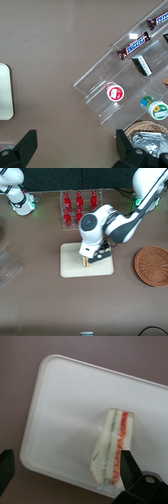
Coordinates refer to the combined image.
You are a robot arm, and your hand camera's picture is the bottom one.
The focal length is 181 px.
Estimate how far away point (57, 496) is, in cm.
42.2
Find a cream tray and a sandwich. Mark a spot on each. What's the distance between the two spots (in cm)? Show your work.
Cream tray: pixel (67, 401), depth: about 38.4 cm
Sandwich: pixel (112, 449), depth: about 32.3 cm
Offset across the image: about 11.9 cm
Depth offset = 38.4 - 32.3 = 6.1 cm
Distance = sqrt(offset across the image^2 + depth offset^2) = sqrt(11.9^2 + 6.1^2) = 13.4 cm
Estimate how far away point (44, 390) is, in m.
0.387
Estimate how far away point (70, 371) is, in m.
0.375
